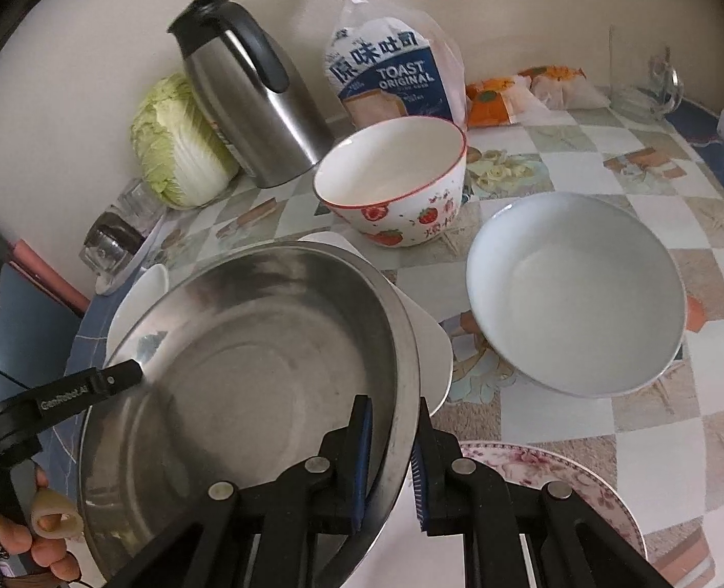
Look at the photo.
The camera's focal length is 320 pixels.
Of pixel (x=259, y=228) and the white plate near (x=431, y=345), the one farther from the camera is pixel (x=259, y=228).
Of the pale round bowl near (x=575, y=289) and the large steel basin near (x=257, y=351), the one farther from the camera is the large steel basin.
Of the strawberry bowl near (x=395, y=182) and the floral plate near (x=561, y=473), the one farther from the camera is the strawberry bowl.
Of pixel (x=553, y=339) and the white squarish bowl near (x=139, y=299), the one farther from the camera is the white squarish bowl near (x=139, y=299).
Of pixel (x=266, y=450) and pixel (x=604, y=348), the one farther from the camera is pixel (x=266, y=450).
